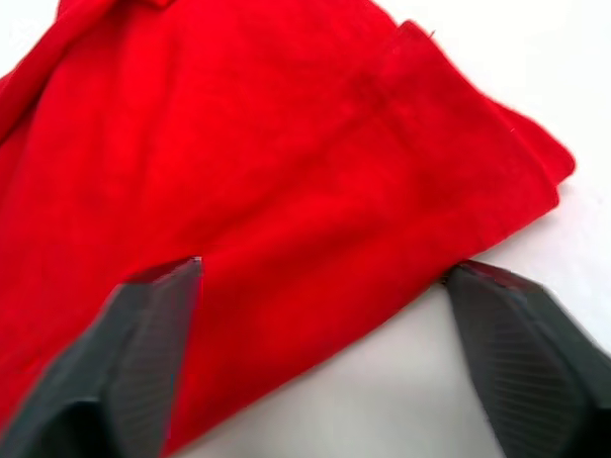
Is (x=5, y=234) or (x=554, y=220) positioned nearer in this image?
(x=554, y=220)

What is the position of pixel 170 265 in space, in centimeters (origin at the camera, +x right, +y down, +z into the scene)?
(-3.1, 0.8, 9.1)

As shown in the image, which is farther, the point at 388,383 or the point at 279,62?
the point at 279,62

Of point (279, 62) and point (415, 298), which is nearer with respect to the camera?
point (415, 298)

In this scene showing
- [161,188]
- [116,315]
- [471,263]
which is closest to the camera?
[116,315]

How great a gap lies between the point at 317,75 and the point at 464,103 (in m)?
0.045

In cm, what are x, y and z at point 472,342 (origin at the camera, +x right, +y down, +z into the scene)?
(3.7, 2.5, 8.7)

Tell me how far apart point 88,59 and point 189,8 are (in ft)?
0.165

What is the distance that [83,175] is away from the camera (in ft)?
0.486

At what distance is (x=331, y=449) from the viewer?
93 millimetres

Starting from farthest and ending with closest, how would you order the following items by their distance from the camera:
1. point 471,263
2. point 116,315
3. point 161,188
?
point 161,188, point 471,263, point 116,315

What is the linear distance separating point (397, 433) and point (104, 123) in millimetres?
147

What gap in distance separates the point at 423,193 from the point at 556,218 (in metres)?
0.031

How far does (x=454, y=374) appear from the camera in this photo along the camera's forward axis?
8.9cm

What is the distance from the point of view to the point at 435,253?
3.71 inches

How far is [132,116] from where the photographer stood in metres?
0.147

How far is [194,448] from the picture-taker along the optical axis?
0.334 feet

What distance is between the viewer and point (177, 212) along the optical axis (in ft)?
0.403

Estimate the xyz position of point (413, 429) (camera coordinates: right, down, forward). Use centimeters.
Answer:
(2.4, 4.5, 8.9)

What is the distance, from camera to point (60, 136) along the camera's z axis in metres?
0.158

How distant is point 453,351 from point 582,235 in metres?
0.040

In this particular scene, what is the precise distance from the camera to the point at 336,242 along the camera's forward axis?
0.101m

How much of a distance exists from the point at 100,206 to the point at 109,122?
0.035 meters
